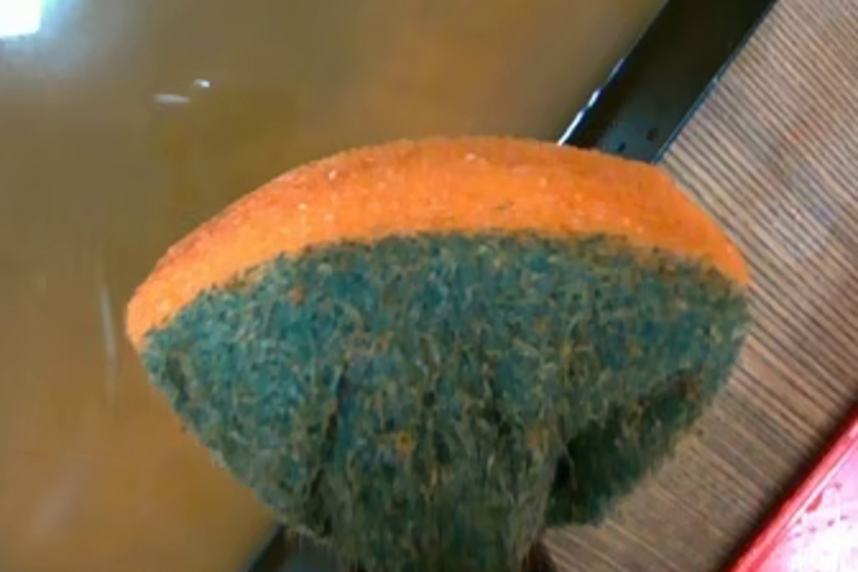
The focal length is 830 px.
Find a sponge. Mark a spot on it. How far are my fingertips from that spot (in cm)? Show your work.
Where the fingertips would meet: pixel (447, 548), depth: about 9.5 cm
Sponge: pixel (443, 346), depth: about 6.6 cm
Ahead = object depth - fingertip depth = 6.6 - 9.5 = -2.9 cm
Right of the fingertips: about 0.0 cm
Down from the fingertips: about -2.6 cm
Distance = sqrt(ahead^2 + right^2 + down^2) = sqrt((-2.9)^2 + 0.0^2 + (-2.6)^2) = 3.9 cm
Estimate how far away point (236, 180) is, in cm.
18.1
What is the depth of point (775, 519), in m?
0.231
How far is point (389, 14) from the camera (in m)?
0.184
